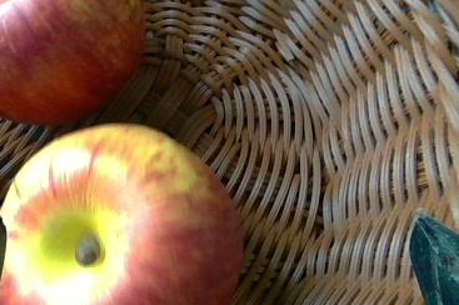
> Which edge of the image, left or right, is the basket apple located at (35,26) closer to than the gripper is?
left
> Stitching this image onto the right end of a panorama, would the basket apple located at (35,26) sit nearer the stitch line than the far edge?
yes
